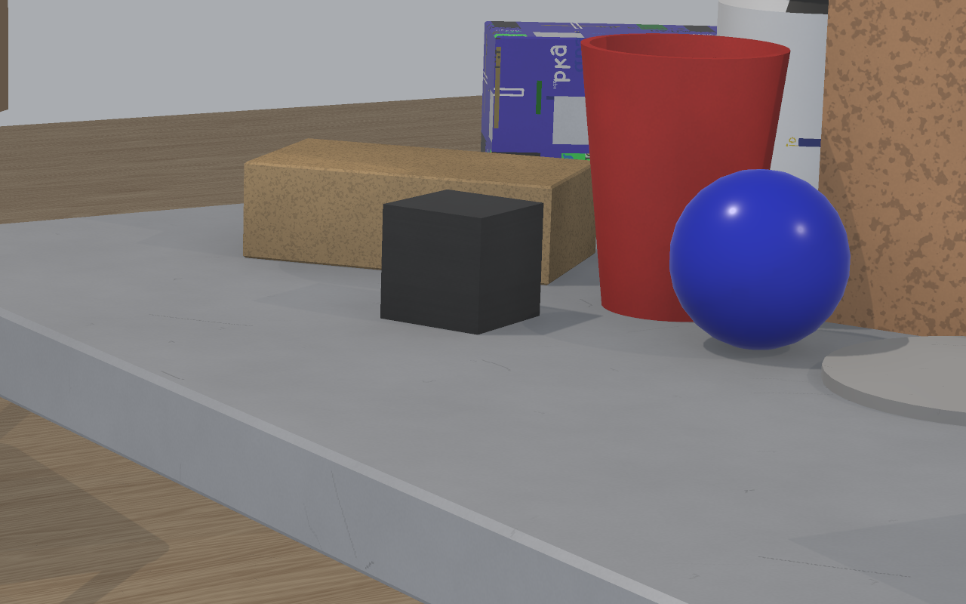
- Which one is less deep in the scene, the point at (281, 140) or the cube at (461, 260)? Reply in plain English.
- The cube at (461, 260).
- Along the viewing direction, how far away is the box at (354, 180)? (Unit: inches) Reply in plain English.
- That's 39.5 in.
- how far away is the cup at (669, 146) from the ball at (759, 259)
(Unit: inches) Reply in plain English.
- That's roughly 2.6 in.
